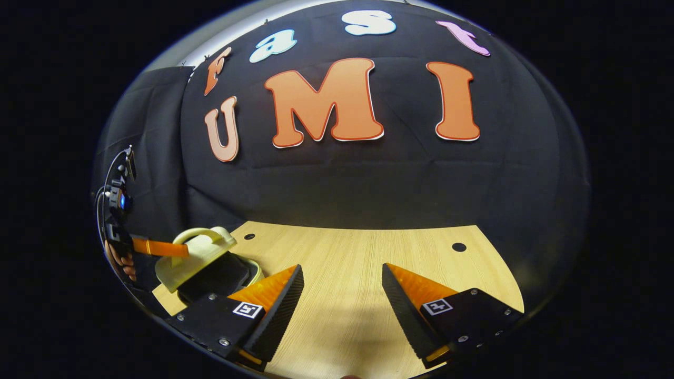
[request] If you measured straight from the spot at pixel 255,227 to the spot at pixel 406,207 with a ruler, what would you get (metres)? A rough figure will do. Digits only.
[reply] 0.68
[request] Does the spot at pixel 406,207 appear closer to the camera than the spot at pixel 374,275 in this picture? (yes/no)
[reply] no
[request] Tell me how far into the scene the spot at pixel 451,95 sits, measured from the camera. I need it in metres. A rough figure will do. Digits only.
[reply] 0.33
